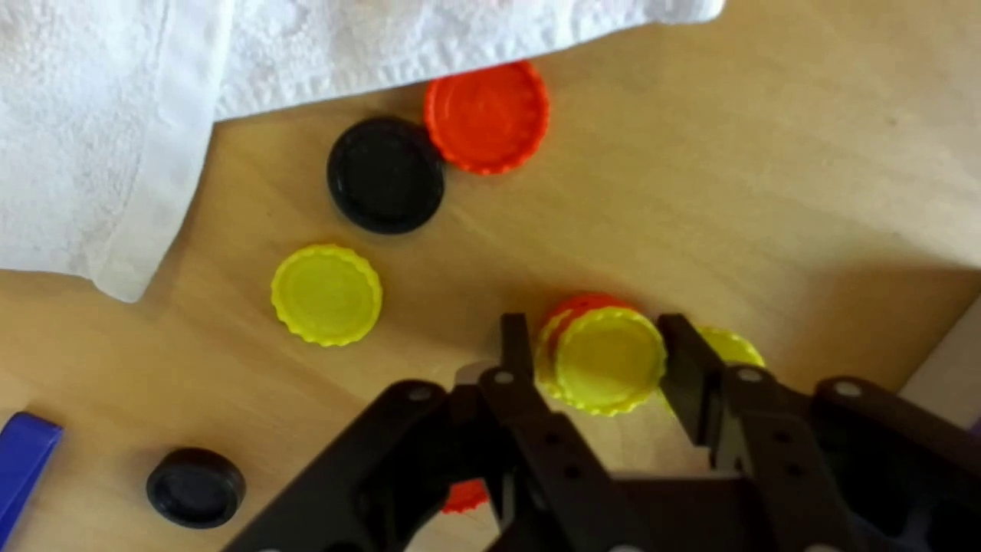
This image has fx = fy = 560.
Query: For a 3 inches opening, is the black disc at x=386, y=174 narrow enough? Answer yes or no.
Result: yes
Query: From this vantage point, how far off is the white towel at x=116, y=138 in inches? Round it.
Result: 6
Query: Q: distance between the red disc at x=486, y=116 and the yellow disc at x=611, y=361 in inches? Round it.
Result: 3
